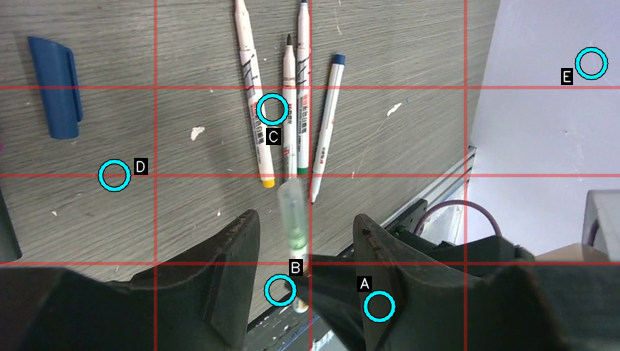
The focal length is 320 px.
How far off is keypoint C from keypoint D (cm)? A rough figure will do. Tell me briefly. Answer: My estimate is 11 cm.
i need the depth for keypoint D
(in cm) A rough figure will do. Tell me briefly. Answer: I'd say 17 cm.
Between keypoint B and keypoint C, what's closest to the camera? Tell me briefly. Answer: Keypoint C is the nearer one.
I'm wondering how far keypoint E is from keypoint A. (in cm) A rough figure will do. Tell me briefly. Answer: Estimated: 56 cm.
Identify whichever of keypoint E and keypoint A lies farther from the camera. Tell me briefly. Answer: I think keypoint E.
